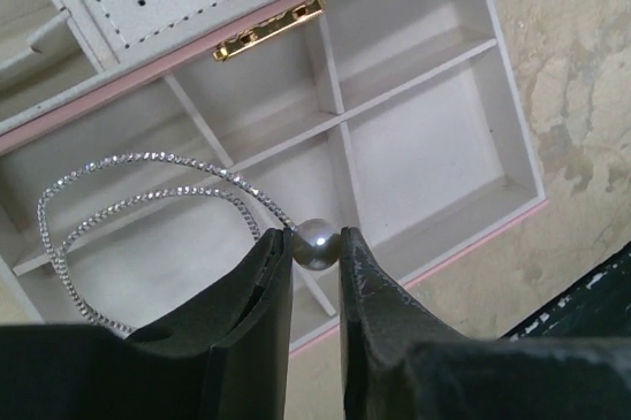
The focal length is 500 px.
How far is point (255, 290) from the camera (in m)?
0.093
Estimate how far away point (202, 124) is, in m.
0.181
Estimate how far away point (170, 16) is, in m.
0.134
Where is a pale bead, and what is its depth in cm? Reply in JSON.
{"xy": [316, 246], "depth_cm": 13.9}
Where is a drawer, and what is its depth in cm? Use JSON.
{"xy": [296, 105], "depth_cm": 21.8}
